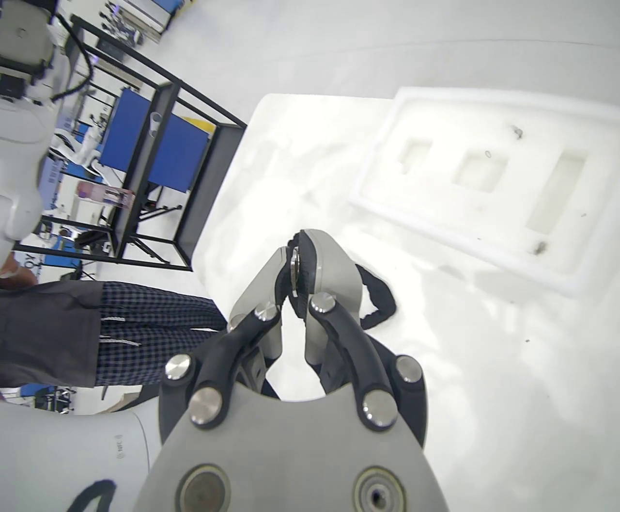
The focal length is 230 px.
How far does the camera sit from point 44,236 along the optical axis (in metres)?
3.067

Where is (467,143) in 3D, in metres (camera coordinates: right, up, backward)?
(0.223, 0.138, -0.295)

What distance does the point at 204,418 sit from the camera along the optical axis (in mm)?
54

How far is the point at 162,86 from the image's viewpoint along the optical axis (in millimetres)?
922

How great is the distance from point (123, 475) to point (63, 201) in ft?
16.344

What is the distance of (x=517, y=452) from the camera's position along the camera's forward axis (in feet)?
0.752

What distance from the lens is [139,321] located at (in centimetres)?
74.0

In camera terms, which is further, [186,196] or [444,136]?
[186,196]

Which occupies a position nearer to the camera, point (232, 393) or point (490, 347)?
point (232, 393)

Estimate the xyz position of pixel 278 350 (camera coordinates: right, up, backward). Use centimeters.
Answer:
(-0.9, -4.2, -9.4)

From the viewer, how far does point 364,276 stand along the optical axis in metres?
0.375

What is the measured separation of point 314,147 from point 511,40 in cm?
98.9

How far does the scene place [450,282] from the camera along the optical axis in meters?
0.310

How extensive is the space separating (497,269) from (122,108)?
6.982 feet

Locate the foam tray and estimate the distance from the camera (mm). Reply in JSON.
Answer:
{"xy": [485, 229], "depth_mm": 268}

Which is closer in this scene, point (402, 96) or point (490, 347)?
point (490, 347)

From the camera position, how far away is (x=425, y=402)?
0.063 meters

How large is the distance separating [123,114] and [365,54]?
1.589m

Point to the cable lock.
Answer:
(378, 303)
